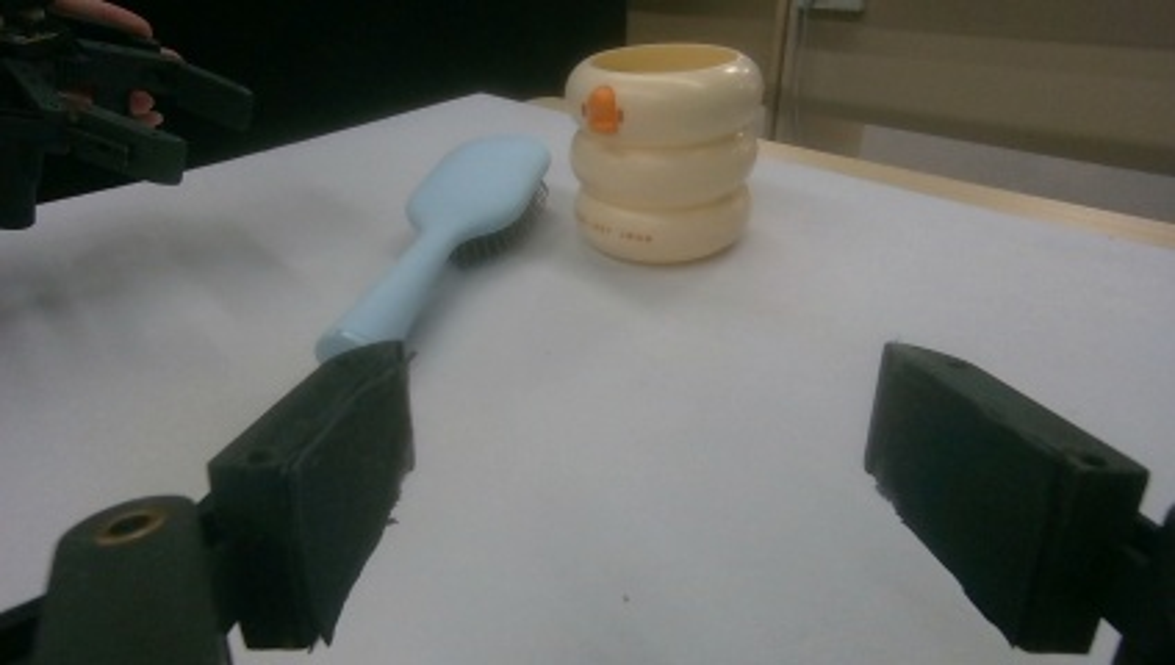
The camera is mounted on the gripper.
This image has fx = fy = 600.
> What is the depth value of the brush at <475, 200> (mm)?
I'd estimate 335 mm.
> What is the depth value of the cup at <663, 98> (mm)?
I'd estimate 286 mm.
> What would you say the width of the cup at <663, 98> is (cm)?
9.7 cm, roughly.
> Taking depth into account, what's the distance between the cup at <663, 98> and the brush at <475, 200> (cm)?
I'd say 11.6 cm.
